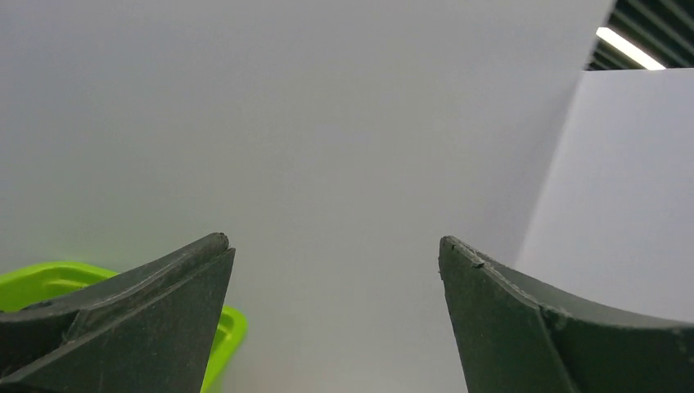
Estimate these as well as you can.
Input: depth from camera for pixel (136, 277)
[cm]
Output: 9.4 centimeters
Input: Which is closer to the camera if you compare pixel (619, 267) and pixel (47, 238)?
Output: Pixel (47, 238)
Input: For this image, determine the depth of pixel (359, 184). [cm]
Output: 63.7 centimeters
